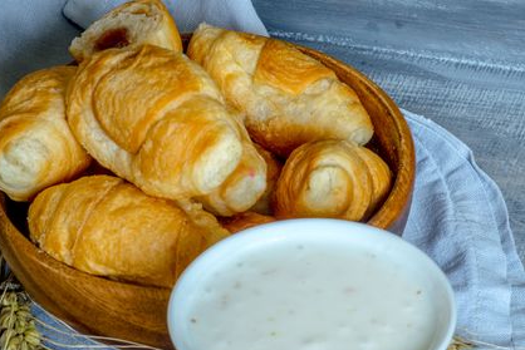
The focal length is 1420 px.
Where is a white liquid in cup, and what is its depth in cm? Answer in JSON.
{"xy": [310, 321], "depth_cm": 58.1}
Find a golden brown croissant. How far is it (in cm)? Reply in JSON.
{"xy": [121, 231], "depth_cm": 68.3}
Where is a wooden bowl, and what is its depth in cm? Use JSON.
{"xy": [145, 300], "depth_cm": 66.1}
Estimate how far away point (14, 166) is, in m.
0.709
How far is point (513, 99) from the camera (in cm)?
91.1
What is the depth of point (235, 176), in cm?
68.9
